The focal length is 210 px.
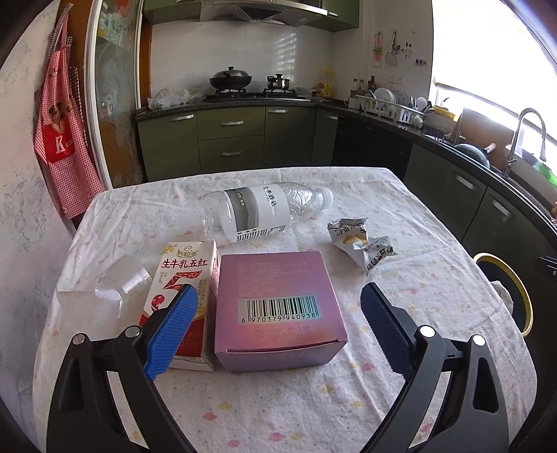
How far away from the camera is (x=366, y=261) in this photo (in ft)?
0.680

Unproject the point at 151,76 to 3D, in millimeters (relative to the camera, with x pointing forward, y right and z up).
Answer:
(1208, -1038, 1277)

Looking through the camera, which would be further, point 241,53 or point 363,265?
point 241,53

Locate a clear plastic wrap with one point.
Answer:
(104, 289)

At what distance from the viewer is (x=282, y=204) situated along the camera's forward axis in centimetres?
24.1

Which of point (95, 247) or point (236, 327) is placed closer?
point (236, 327)

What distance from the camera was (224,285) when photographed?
137mm

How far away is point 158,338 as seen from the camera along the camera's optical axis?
0.220 feet

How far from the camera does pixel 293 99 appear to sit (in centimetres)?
135.1

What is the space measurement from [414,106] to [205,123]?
1.395 meters

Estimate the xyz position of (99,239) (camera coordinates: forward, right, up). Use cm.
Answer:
(23.1, -25.5, -1.3)

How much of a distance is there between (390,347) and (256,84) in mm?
1983

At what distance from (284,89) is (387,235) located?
163.5cm

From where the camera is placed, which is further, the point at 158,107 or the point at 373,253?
the point at 158,107

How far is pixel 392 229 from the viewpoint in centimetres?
28.9

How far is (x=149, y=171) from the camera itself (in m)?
1.256

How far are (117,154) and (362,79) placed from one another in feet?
6.151

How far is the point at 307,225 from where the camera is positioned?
28.5 centimetres
